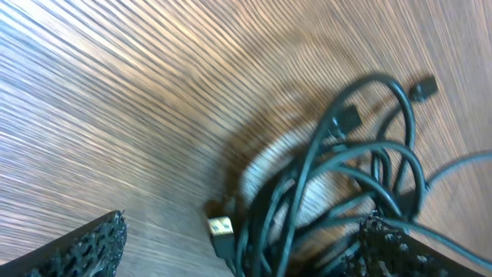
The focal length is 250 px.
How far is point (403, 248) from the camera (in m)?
0.071
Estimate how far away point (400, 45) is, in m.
0.171
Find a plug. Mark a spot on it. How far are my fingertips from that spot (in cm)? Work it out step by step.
Where the fingertips would meet: at (244, 227), depth ≈ 9.5 cm
Plug: at (223, 238), depth ≈ 13.5 cm
Forward = object depth - fingertip depth = 13.5 - 9.5 = 4.0 cm
Right of the fingertips ≈ -1.2 cm
Down from the fingertips ≈ 2.0 cm
Total distance = √(forward² + right² + down²) = √(4.0² + (-1.2)² + 2.0²) = 4.6 cm
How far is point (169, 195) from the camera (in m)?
0.126
